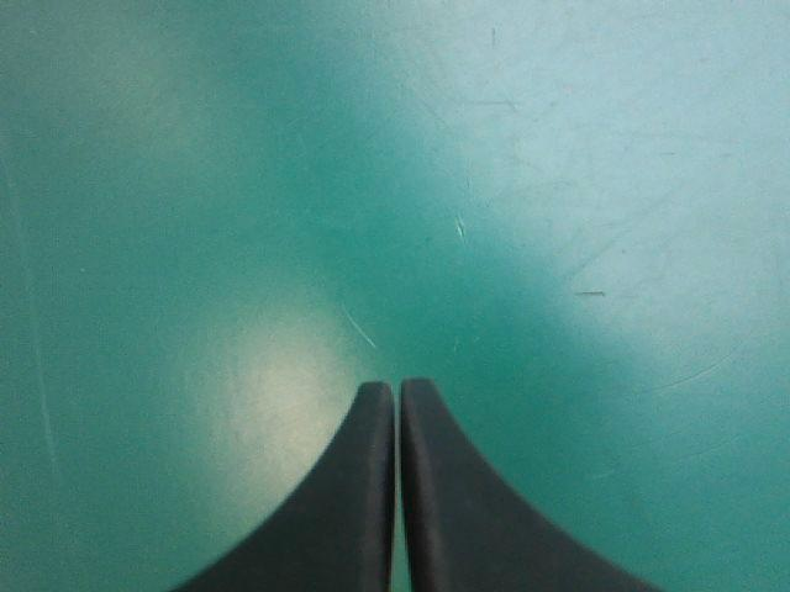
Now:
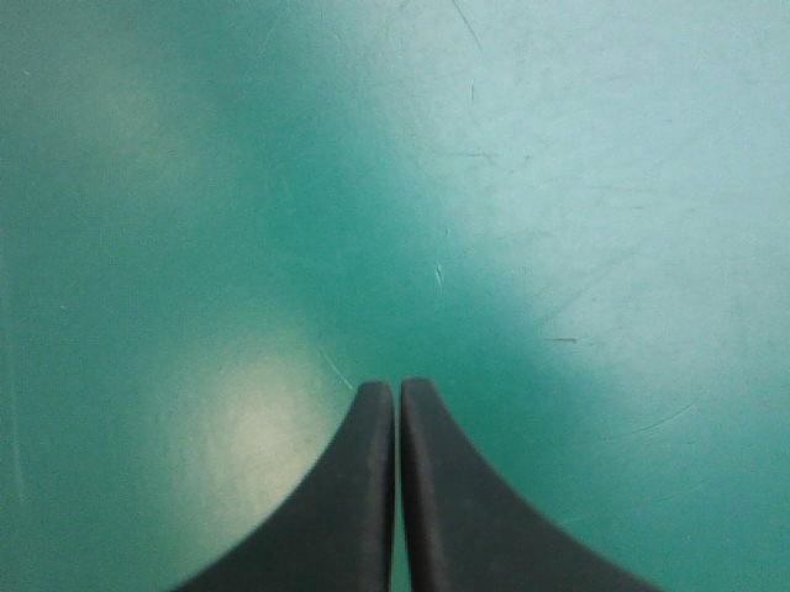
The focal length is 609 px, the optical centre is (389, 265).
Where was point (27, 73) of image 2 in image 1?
[33, 33]
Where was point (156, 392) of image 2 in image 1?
[179, 355]
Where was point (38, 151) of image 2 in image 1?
[49, 113]
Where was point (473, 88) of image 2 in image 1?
[494, 31]
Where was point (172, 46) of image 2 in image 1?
out of view
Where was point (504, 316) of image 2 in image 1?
[529, 270]
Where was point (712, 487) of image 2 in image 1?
[746, 440]
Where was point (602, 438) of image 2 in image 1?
[632, 392]
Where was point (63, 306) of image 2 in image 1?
[83, 271]
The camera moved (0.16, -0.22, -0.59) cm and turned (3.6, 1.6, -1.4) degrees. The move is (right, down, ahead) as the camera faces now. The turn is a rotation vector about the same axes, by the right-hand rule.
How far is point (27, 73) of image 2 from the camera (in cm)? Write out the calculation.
In image 1: (33, 33)
Lens distortion: small
Corrected for the turn = (33, 33) rotated by (-3.6, -1.6, 1.4) degrees = (23, 64)
Parallax in y = 64 − 73 = -9 px, too small to triangulate
Depth ≈ 27.8 cm
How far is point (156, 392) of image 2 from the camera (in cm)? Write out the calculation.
In image 1: (179, 355)
Lens distortion: small
Corrected for the turn = (179, 355) rotated by (-3.6, -1.6, 1.4) degrees = (155, 390)
Parallax in y = 390 − 392 = -2 px, too small to triangulate
Depth ≈ 25.8 cm
